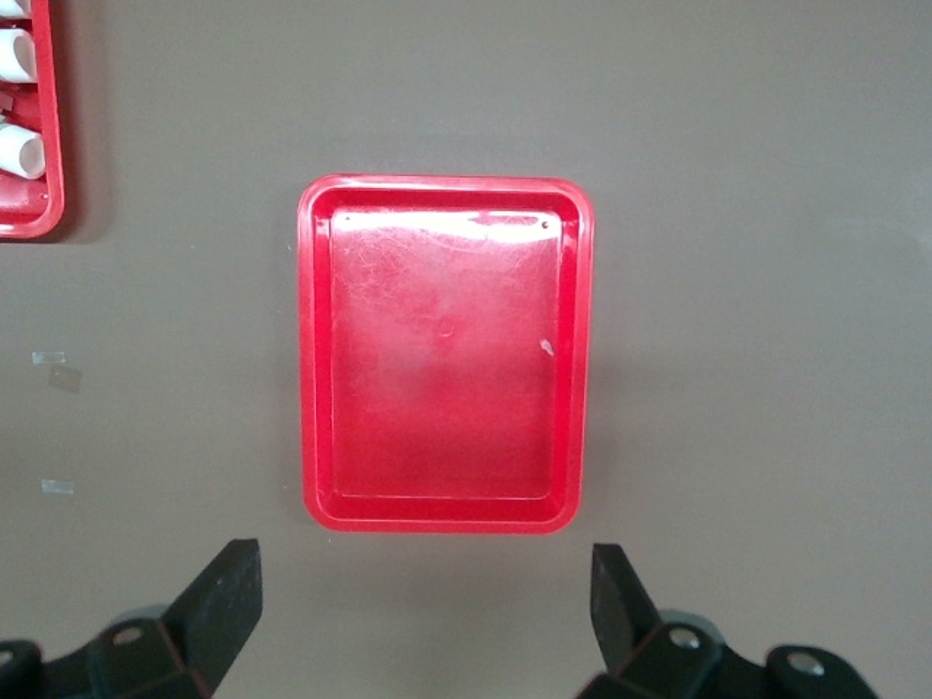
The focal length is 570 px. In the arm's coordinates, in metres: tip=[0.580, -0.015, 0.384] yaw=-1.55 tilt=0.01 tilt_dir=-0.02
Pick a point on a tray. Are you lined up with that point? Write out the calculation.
Tray: at (444, 287)
Spot straight below the gripper: (454, 371)
Offset right in the image ≈ -0.007 m
Offset up in the image ≈ 0.081 m
Image right, in the arm's axes = (cos(yaw), sin(yaw)) = (cos(-1.55), sin(-1.55)) = (0.021, -1.000)
Image up, in the arm's axes = (-sin(yaw), cos(yaw)) = (1.000, 0.021)
Move = offset right * image right + offset up * image up = -0.007 * (0.021, -1.000) + 0.081 * (1.000, 0.021) = (0.081, 0.009) m
Target = tip + move = (0.580, -0.015) + (0.081, 0.009) = (0.661, -0.006) m
Distance to move = sqrt(0.081^2 + 0.009^2) = 0.081 m
Lined up (within 0.02 m)? 0.081 >= 0.02, so no
